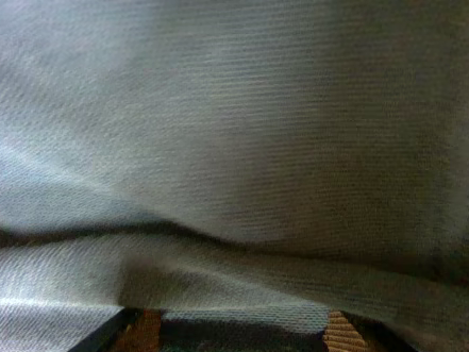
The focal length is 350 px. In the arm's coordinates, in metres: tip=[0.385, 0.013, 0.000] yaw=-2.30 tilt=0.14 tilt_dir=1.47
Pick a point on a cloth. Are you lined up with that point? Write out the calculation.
Cloth: at (204, 157)
Going straight down, the gripper lands at: (241, 316)
Error right in the picture ≈ -0.008 m
Error up in the picture ≈ 0.046 m
Picture right, in the arm's axes = (cos(yaw), sin(yaw)) = (cos(-2.30), sin(-2.30)) = (-0.666, -0.746)
Picture up, in the arm's axes = (-sin(yaw), cos(yaw)) = (0.746, -0.666)
Move = error right × picture right + error up × picture up = -0.008 × (-0.666, -0.746) + 0.046 × (0.746, -0.666) = (0.040, -0.025) m
New position = tip + move = (0.385, 0.013) + (0.040, -0.025) = (0.425, -0.012) m
Distance to move = √(0.040² + (-0.025)²) = 0.047 m
Lined up (within 0.02 m)? 0.047 ≥ 0.02, so no
